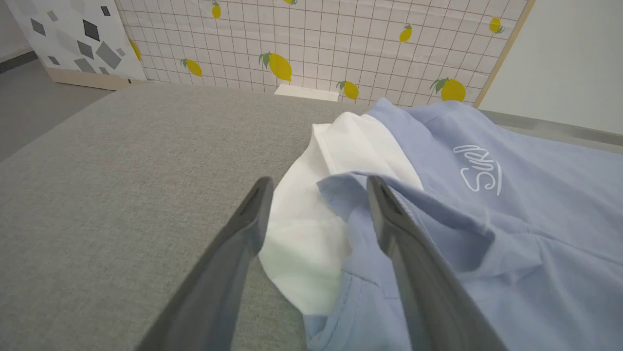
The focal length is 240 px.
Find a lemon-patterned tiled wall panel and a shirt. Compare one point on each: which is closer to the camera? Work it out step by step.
Lemon-patterned tiled wall panel: at (316, 39), depth ≈ 74.8 cm
Shirt: at (486, 220), depth ≈ 15.5 cm
Depths: 15.5 < 74.8
Answer: shirt
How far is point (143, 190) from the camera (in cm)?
20.5
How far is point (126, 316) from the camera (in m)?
0.135
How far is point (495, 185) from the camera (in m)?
0.222
